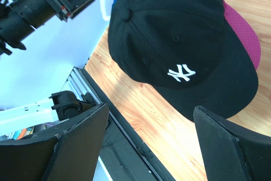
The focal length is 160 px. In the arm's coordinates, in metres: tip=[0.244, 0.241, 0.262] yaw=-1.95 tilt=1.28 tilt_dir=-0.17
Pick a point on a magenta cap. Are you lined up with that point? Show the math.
Magenta cap: at (243, 34)
Where the gripper would land if lowered straight down: (217, 129)
Error right in the image ≈ 0.084 m
Error up in the image ≈ 0.141 m
Image right, in the arm's axes = (cos(yaw), sin(yaw)) = (cos(-1.95), sin(-1.95)) = (-0.370, -0.929)
Image up, in the arm's axes = (-sin(yaw), cos(yaw)) = (0.929, -0.370)
Move = error right * image right + error up * image up = 0.084 * (-0.370, -0.929) + 0.141 * (0.929, -0.370) = (0.100, -0.130) m
New position = tip + move = (0.244, 0.241) + (0.100, -0.130) = (0.344, 0.111) m
Distance to move = sqrt(0.100^2 + (-0.130)^2) = 0.164 m
Lined up (within 0.02 m)? 0.164 >= 0.02, so no
